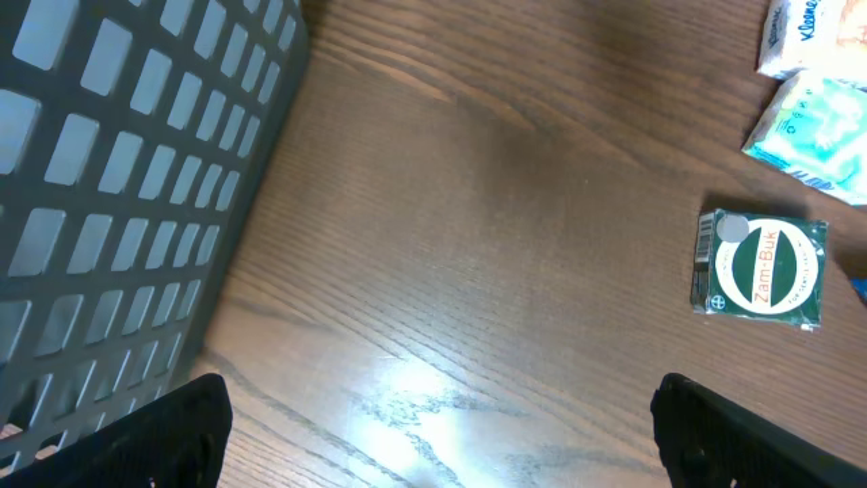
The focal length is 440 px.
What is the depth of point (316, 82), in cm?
32.5
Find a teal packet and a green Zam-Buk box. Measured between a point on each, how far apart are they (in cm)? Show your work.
Teal packet: at (808, 140), depth ~ 25.3 cm
Green Zam-Buk box: at (760, 251), depth ~ 25.6 cm
Difference in the image plane ~ 6.9 cm
Depth difference = 25.6 - 25.3 = 0.3 cm
Straight-line distance = sqrt(difference in the image plane**2 + depth difference**2) = sqrt(6.9**2 + 0.3**2) = 6.9 cm
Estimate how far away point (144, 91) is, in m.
0.18
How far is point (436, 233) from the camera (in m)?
0.31
